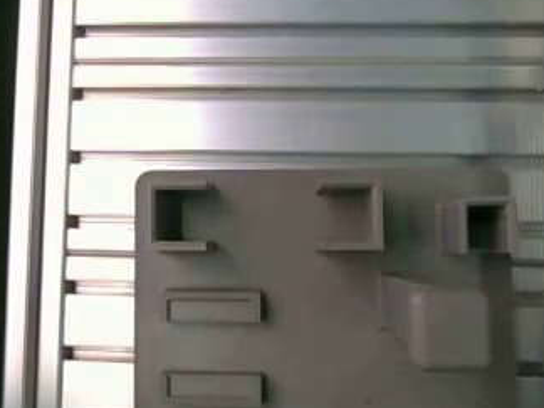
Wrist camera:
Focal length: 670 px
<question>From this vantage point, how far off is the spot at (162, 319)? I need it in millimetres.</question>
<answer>381 millimetres</answer>
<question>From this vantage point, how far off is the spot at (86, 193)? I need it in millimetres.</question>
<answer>401 millimetres</answer>
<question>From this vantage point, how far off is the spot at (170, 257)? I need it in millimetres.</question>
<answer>390 millimetres</answer>
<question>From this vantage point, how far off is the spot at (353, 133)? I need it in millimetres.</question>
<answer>402 millimetres</answer>
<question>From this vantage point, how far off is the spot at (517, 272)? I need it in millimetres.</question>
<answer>396 millimetres</answer>
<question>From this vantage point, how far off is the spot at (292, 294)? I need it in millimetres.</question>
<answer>390 millimetres</answer>
